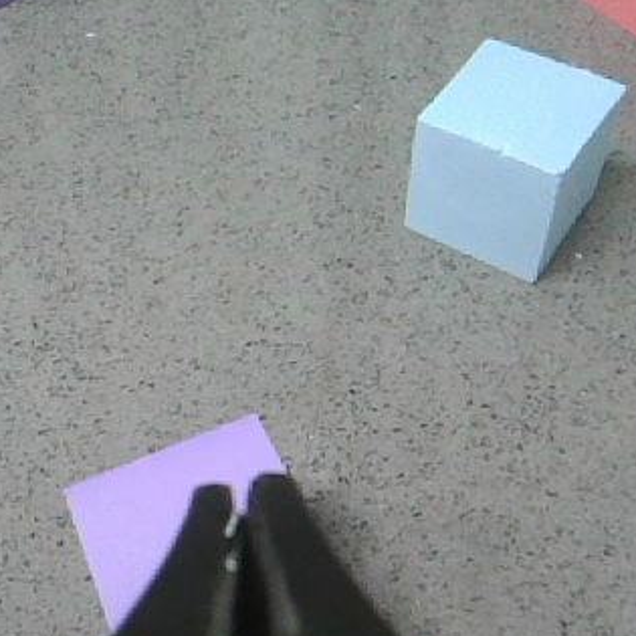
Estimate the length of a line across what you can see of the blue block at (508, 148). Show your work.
True span ≈ 8.2 cm
Opposite edges: (464, 250), (548, 60)
Span in pixels = sqrt((548 - 464)^2 + (250 - 60)^2) = 208 px
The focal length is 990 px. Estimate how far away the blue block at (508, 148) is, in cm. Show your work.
Depth = focal length * true span / span in pixels = 990 * 8.2 / 208 = 39.0 cm
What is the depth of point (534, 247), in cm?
38.8
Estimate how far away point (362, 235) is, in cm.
42.3
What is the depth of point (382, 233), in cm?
42.4
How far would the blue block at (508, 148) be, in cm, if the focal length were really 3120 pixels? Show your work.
Depth = focal length * true span / span in pixels = 3120 * 8.2 / 208 = 123.0 cm
